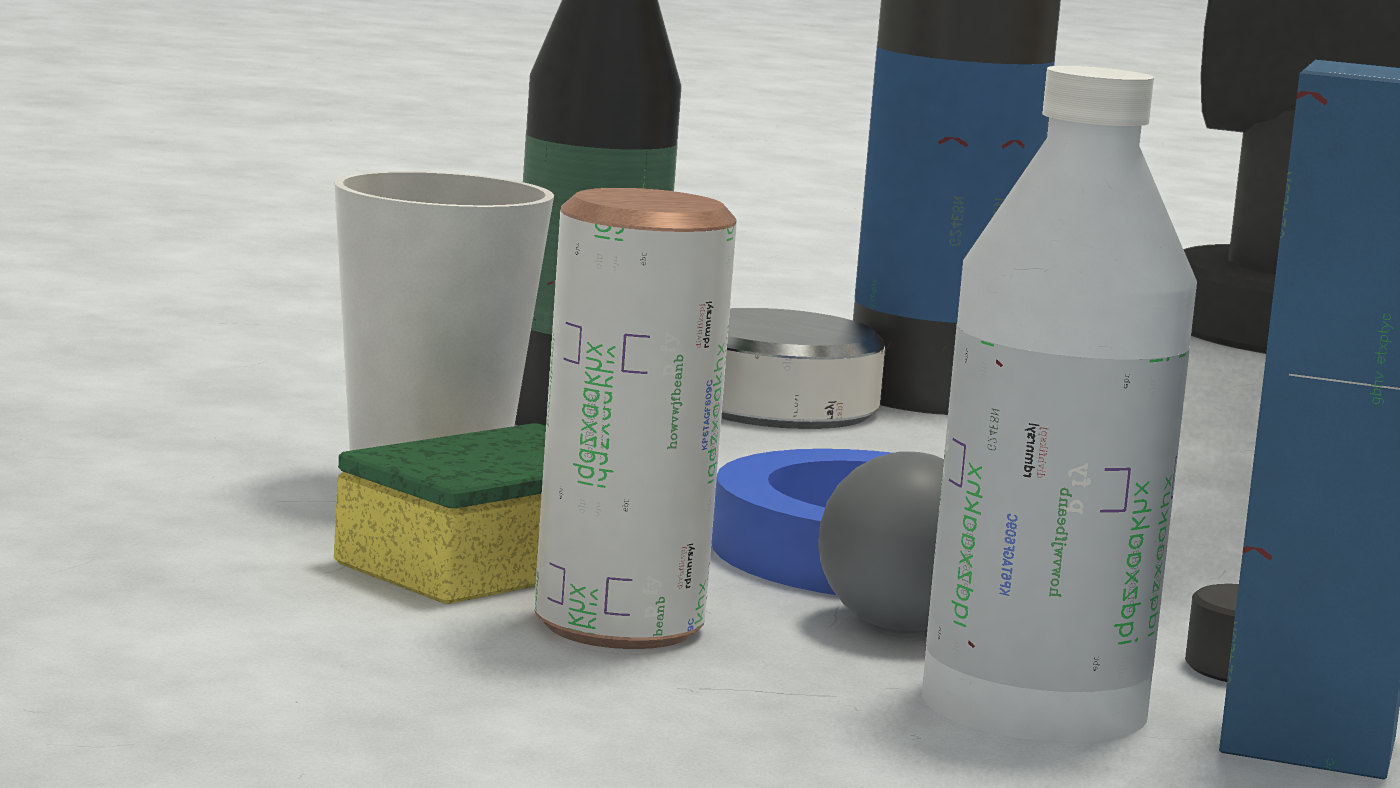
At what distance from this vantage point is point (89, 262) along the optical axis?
4.713 ft

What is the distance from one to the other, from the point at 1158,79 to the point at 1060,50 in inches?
9.28

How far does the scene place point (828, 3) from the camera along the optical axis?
3336mm

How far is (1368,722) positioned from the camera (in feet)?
2.682

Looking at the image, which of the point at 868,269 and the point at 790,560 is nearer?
the point at 790,560

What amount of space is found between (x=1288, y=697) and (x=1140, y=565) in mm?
55

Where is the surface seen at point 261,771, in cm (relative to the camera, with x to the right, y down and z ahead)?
(-11.4, 9.8, 75.9)

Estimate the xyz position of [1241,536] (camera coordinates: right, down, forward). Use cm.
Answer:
(19.9, 5.2, 107.7)

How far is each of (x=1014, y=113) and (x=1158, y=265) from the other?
0.417 meters

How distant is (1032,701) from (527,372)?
0.377 metres

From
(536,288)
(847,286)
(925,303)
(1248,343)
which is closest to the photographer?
(536,288)

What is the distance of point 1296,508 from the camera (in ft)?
2.665

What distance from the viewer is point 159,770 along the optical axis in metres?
0.754

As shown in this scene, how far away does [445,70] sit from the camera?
93.54 inches

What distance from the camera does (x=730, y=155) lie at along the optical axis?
2.001 meters

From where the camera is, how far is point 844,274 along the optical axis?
1.567 meters

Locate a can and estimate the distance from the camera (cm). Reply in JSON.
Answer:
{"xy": [800, 369], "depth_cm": 118.6}

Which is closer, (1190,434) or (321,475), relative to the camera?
(321,475)
